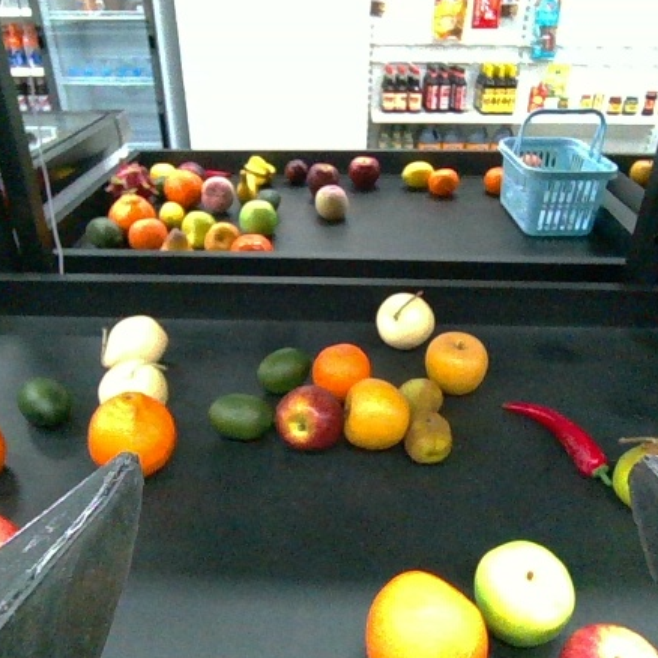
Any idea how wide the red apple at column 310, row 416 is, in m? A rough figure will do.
~0.08 meters
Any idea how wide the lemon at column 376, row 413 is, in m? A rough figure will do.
~0.08 meters
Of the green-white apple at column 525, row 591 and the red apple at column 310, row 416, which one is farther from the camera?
the red apple
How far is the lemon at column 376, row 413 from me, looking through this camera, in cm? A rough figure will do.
~70 centimeters
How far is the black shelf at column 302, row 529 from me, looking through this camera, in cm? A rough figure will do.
~62 centimeters
